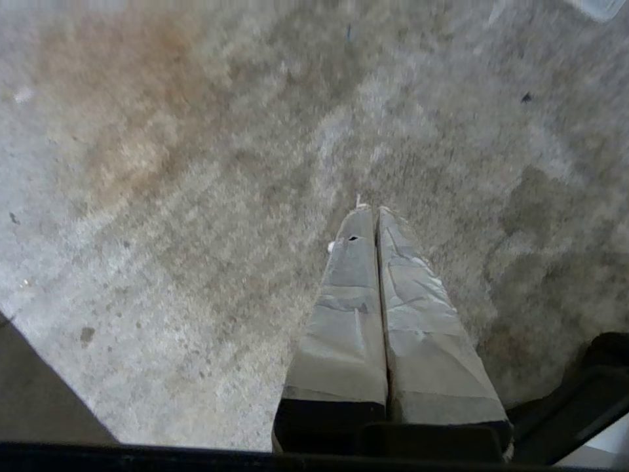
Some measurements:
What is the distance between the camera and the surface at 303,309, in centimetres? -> I'd estimate 57.8 centimetres.
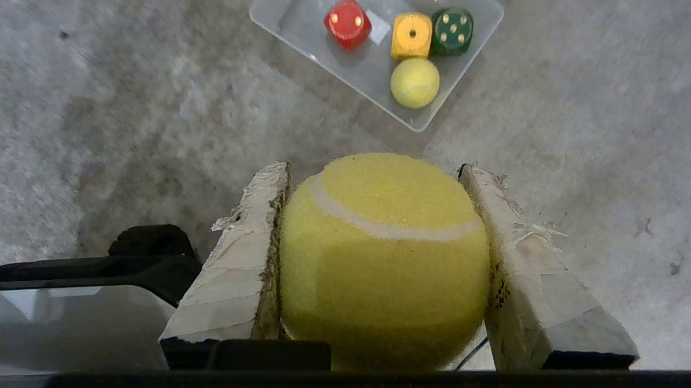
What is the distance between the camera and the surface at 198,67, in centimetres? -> I'd estimate 52.3 centimetres.
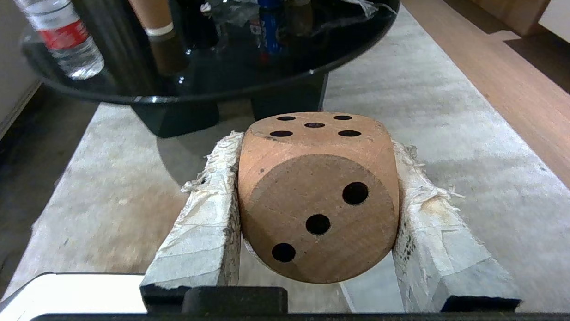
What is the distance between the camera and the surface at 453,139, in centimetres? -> I'd estimate 99.1 centimetres.
